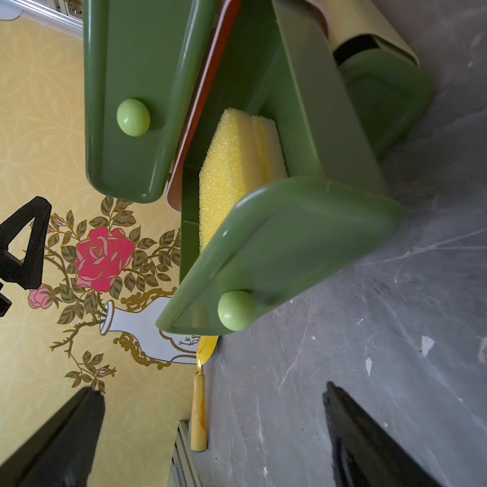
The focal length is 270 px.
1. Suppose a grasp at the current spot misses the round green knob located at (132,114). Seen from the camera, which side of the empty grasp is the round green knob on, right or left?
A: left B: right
A
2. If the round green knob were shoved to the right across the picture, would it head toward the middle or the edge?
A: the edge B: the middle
B
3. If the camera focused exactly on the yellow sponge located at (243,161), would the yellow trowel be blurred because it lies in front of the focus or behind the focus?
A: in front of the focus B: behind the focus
B
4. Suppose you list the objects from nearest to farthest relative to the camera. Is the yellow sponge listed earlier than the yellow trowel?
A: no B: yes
B
